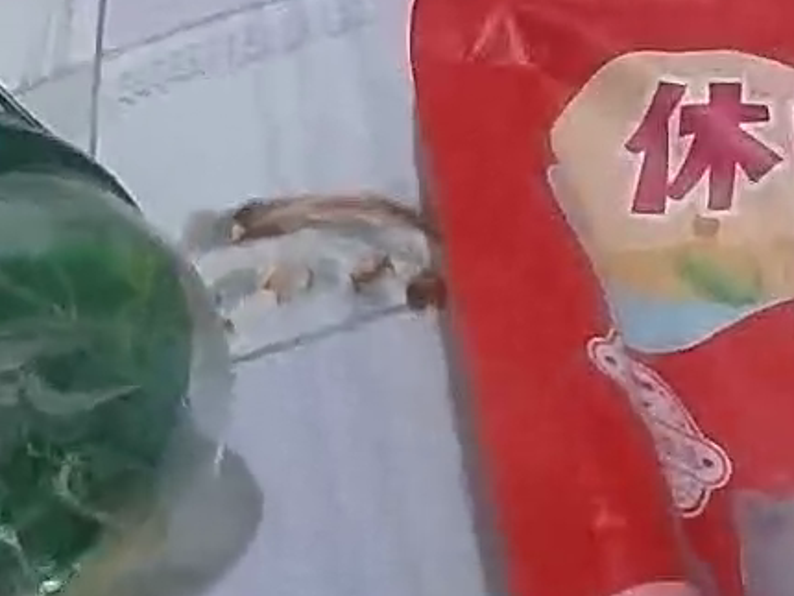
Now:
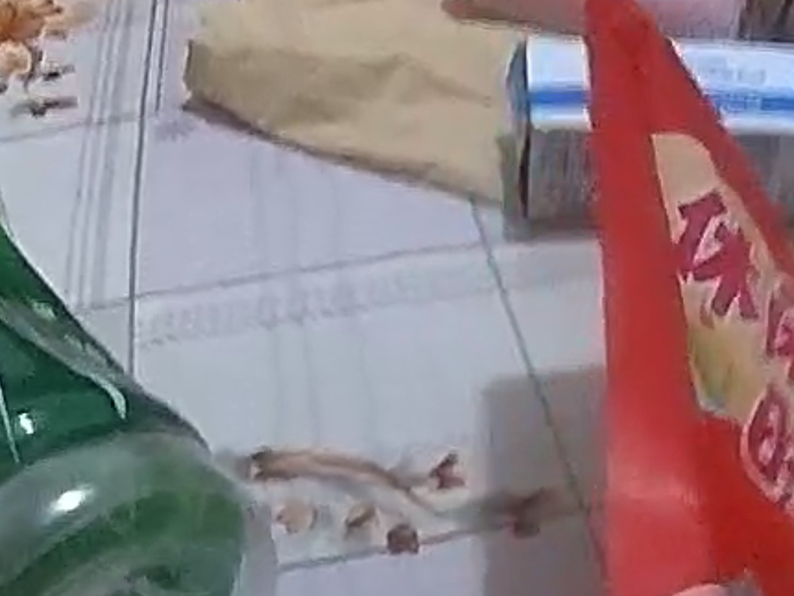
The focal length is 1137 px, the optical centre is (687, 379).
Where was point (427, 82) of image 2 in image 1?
out of view
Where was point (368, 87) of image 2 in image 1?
out of view
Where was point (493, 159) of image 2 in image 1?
out of view
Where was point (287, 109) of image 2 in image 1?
out of view
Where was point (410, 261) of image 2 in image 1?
out of view
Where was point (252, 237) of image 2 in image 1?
out of view
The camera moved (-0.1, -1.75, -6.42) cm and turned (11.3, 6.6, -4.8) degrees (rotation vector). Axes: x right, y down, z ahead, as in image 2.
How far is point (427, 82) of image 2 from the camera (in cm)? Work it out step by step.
Same point in image 1: out of view, so can't triangulate
Depth ≈ 33.7 cm
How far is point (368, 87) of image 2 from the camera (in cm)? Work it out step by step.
Same point in image 1: out of view, so can't triangulate
Depth ≈ 33.3 cm
